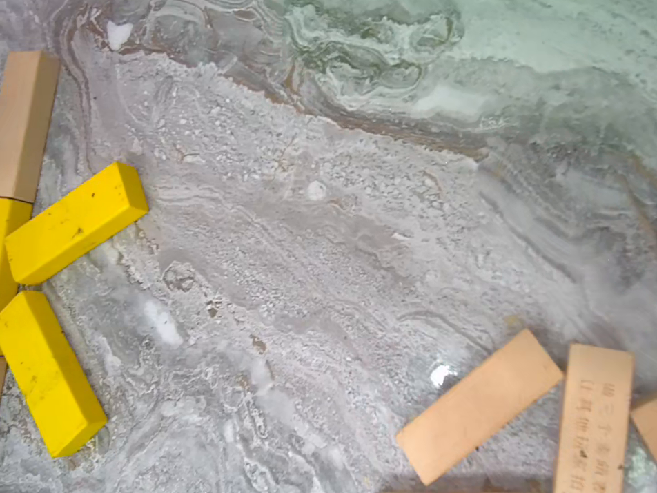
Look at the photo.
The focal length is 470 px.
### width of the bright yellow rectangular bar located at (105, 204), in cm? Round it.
3

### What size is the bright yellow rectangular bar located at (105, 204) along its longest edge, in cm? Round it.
9

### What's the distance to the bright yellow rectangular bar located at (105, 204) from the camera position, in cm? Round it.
27

